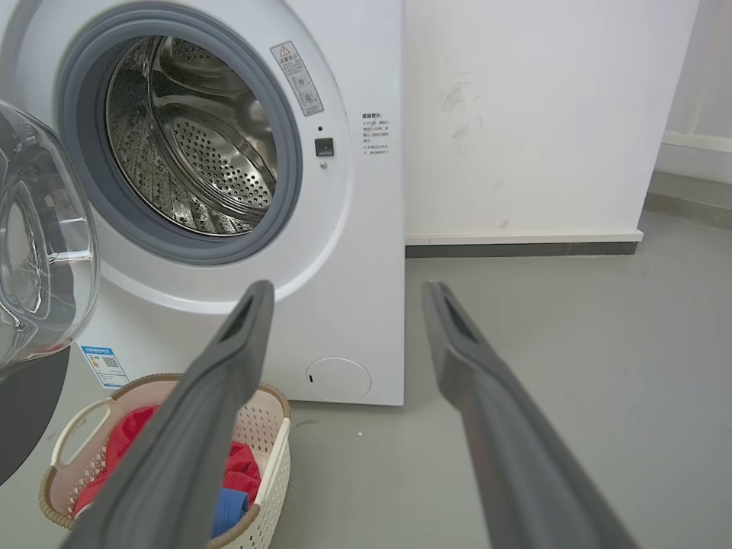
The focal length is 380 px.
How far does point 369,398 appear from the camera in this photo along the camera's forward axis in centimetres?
67.7

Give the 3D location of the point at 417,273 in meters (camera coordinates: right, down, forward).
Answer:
(0.147, -0.004, 1.111)

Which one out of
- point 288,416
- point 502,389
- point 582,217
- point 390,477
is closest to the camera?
point 502,389

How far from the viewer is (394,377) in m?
0.644

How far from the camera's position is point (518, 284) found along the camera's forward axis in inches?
41.32

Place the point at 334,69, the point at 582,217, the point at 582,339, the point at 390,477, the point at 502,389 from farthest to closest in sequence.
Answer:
the point at 582,217
the point at 582,339
the point at 390,477
the point at 334,69
the point at 502,389

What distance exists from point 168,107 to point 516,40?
0.811 meters

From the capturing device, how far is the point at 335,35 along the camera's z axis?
385 millimetres

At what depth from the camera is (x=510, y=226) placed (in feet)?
3.683

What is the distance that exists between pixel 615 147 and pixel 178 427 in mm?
1201

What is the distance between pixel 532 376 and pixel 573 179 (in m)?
0.583

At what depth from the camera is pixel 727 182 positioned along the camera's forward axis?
53.49 inches

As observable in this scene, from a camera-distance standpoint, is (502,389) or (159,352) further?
(159,352)

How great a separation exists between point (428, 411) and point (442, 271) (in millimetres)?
505

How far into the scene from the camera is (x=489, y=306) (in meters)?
0.972

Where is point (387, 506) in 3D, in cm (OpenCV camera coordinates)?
(3.2, 34.7, 56.4)

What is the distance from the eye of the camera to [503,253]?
116.5 centimetres

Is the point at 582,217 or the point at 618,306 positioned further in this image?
the point at 582,217

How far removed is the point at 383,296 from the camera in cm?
55.4

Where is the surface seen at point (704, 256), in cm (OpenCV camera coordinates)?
(96.8, -5.1, 110.8)

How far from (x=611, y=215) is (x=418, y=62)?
67.9 centimetres

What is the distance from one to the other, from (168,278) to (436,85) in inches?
30.59

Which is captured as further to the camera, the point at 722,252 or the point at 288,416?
the point at 722,252
